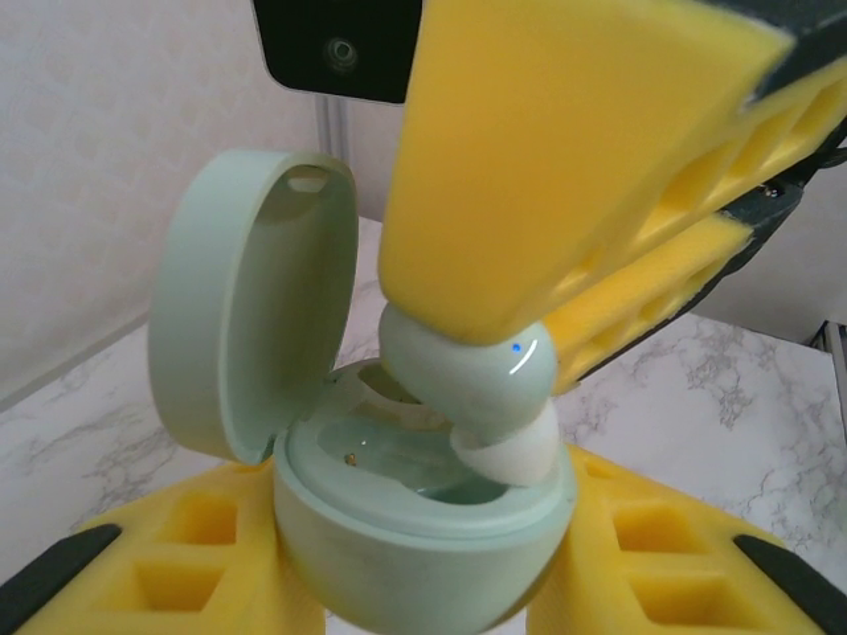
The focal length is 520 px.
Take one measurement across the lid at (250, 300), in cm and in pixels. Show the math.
Real span: about 3.6 cm
Opposite edges: (216, 455), (283, 154)
Span in pixels = sqrt((283 - 216)^2 + (455 - 154)^2) = 308 px
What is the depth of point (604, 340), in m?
0.077
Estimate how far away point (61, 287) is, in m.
0.525
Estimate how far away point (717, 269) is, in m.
0.089
